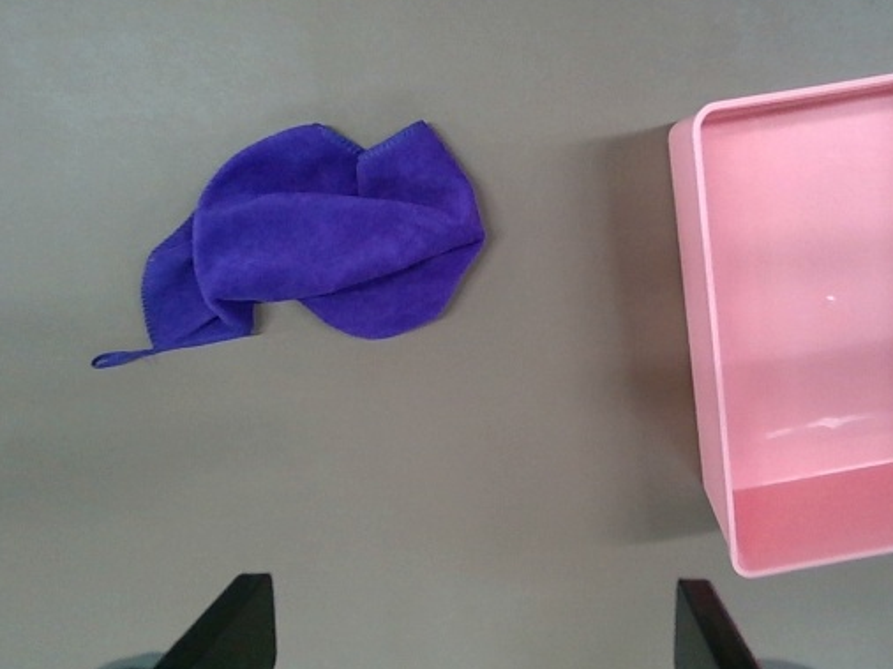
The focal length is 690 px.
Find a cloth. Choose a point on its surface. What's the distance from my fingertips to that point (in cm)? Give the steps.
Where the fingertips would meet: at (481, 592), depth ≈ 16.4 cm
Cloth: at (318, 244), depth ≈ 46.2 cm
Forward = object depth - fingertip depth = 46.2 - 16.4 = 29.8 cm
Right of the fingertips ≈ -13.0 cm
Down from the fingertips ≈ -12.7 cm
Distance = √(forward² + right² + down²) = √(29.8² + (-13.0)² + (-12.7)²) = 34.9 cm
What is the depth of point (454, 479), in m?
0.558
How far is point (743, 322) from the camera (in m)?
0.529
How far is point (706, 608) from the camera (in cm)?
13.1
